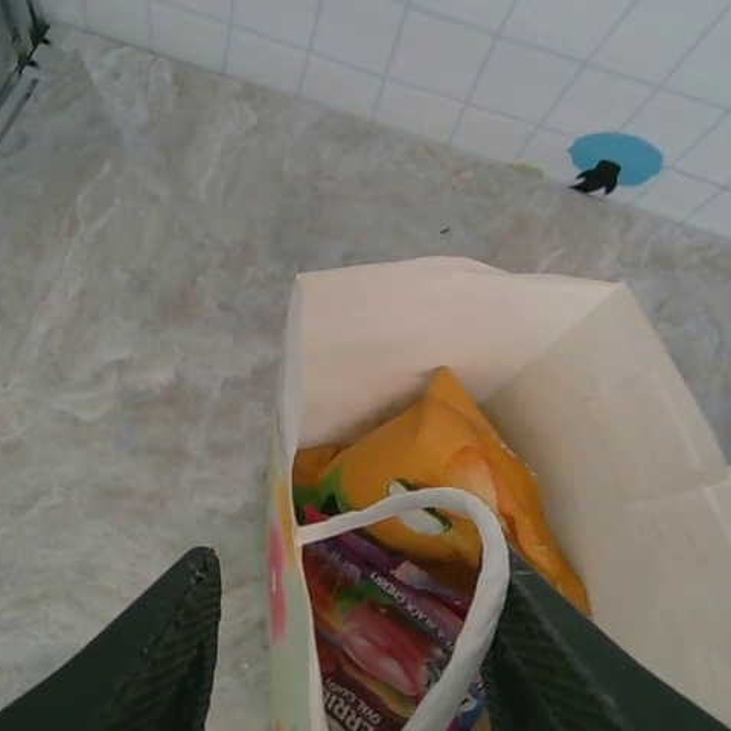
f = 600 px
Q: If you pan a magnifier upward starting at the photo's bottom edge, which of the orange-yellow packet at (440, 457) or the purple-red candy packet at (379, 632) does it pass over first?
[A] the orange-yellow packet
[B] the purple-red candy packet
A: B
Q: Suppose you tipped the photo onto its side so its top edge faced right. Which of the orange-yellow packet at (440, 457) or the purple-red candy packet at (379, 632) would sit nearer the left edge?
[A] the purple-red candy packet
[B] the orange-yellow packet
A: A
